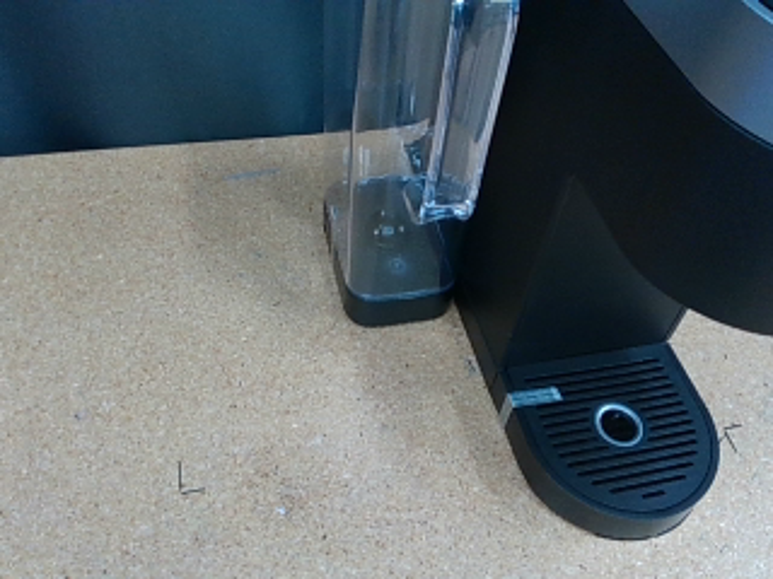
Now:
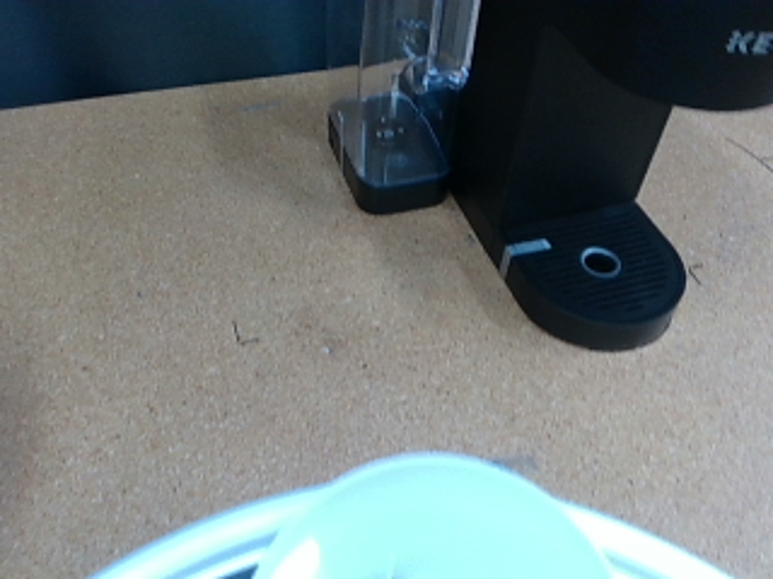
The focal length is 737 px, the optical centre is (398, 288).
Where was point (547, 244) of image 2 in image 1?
[556, 395]
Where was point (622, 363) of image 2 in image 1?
[632, 556]
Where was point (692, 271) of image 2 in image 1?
[727, 433]
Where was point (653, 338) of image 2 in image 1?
[672, 527]
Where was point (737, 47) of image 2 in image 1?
out of view
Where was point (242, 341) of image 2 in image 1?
[185, 490]
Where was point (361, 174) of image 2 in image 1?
[349, 284]
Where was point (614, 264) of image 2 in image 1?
[635, 428]
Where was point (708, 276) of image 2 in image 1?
[746, 440]
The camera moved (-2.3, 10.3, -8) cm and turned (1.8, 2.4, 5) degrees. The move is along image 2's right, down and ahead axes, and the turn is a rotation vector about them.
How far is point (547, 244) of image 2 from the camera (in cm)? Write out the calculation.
In image 1: (556, 395)
Lens distortion: small
Without the rotation = (556, 395) rotated by (-1.8, -2.4, -5) degrees = (534, 405)
Parallax in y = 405 - 244 = 161 px
Pixels from centre = 405 - 288 = 117 px
Depth = (focal length * move down - pixels from centre * move ahead) / parallax = (737 * 10.3 - 117 * (-8)) / 161 = (7591.1 - (-936)) / 161 = 8527.1 / 161 = 53.0 cm
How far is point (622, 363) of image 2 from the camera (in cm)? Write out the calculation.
In image 1: (632, 556)
Lens distortion: small
Without the rotation = (632, 556) rotated by (-1.8, -2.4, -5) degrees = (624, 559)
Parallax in y = 559 - 363 = 196 px
Pixels from centre = 559 - 288 = 271 px
Depth = (focal length * move down - pixels from centre * move ahead) / parallax = (737 * 10.3 - 271 * (-8)) / 196 = (7591.1 - (-2168)) / 196 = 9759.1 / 196 = 49.8 cm
